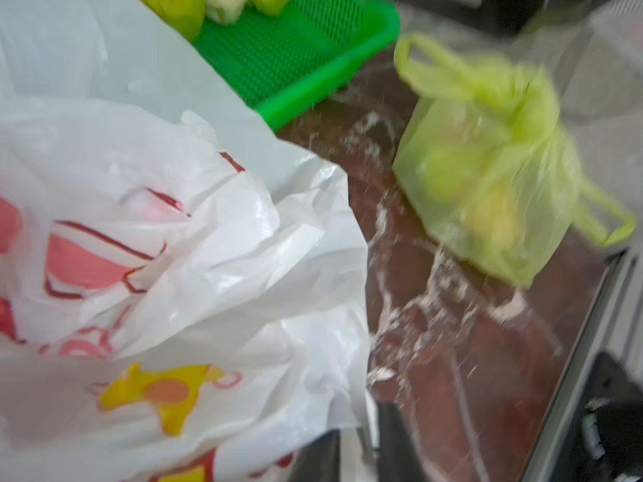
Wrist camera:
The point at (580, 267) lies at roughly 47.0cm from the camera.
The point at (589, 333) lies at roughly 41.7cm from the camera.
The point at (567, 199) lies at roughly 32.0cm from the camera.
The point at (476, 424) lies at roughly 32.7cm from the camera.
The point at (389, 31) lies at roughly 40.6cm from the camera.
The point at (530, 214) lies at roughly 33.8cm from the camera.
